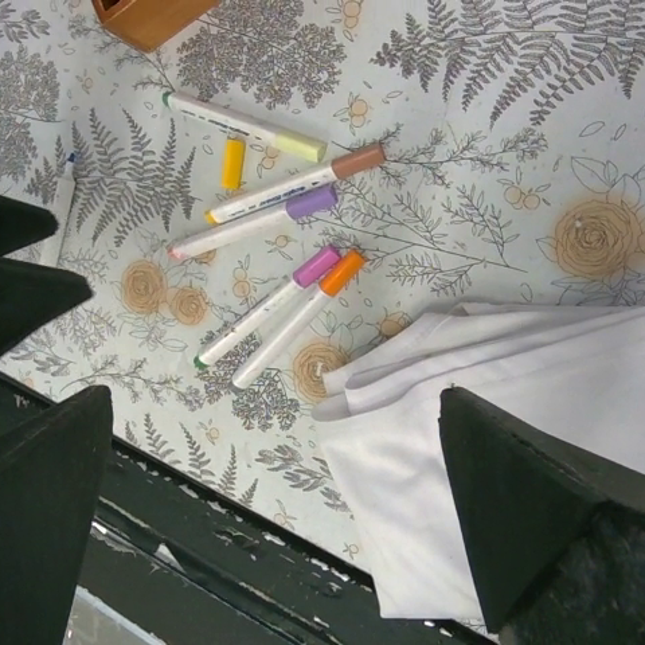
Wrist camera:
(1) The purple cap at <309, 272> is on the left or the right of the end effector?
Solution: Right.
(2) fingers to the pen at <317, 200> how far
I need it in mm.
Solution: ~231mm.
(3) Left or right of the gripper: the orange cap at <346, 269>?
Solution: Right.
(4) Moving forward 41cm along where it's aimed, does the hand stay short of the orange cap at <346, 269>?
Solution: No.
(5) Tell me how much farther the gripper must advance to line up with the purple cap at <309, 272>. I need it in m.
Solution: ~0.176m.
